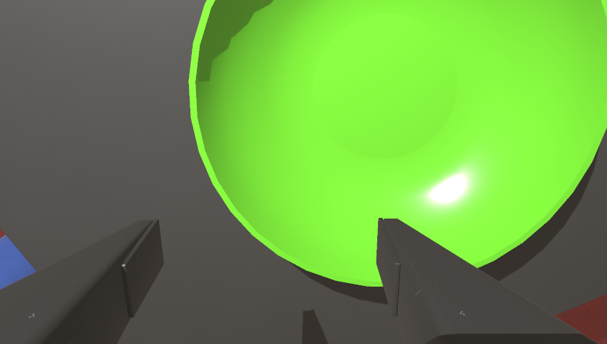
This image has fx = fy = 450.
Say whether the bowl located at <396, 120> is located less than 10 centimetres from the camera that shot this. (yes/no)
No
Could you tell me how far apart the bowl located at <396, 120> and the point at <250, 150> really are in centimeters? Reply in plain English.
~8.2 centimetres
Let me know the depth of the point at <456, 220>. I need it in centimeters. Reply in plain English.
24.5 centimetres from the camera.
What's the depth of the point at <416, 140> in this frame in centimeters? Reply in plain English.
That's 25.2 centimetres.
